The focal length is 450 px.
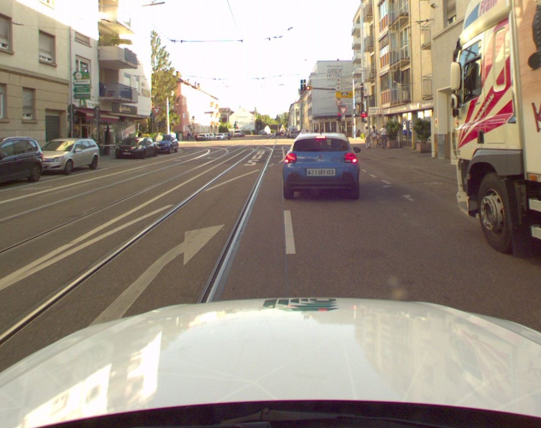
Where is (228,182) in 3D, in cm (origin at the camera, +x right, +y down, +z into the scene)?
(-121, -94, 1322)

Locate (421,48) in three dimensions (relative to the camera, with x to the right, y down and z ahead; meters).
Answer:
(8.37, -8.94, 23.08)

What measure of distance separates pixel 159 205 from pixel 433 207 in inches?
219

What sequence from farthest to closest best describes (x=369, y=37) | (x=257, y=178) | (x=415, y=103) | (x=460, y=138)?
(x=369, y=37), (x=415, y=103), (x=257, y=178), (x=460, y=138)

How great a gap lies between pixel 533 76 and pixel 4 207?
34.1 ft

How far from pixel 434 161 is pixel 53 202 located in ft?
46.3

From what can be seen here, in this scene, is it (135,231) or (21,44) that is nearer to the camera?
(135,231)

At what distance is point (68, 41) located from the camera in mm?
26757

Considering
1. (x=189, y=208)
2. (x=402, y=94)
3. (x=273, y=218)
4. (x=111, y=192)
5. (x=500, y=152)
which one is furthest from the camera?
(x=402, y=94)

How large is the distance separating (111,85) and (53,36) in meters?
10.3

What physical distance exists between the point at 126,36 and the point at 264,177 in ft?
94.1

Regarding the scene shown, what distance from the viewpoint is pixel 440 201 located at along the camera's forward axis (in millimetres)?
9299

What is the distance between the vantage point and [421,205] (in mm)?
8840

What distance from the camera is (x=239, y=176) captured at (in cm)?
1491

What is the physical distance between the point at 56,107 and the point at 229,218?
22.3 m

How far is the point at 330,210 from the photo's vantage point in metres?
8.46

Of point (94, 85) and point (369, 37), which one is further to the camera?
point (369, 37)

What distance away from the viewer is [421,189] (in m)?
11.2

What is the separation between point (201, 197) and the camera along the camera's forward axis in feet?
33.9

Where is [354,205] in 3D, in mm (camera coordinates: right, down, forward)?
(1690, -181, 8939)

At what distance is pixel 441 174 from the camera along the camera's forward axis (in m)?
13.7

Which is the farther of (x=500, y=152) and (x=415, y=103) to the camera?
(x=415, y=103)

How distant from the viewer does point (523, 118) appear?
4389 millimetres
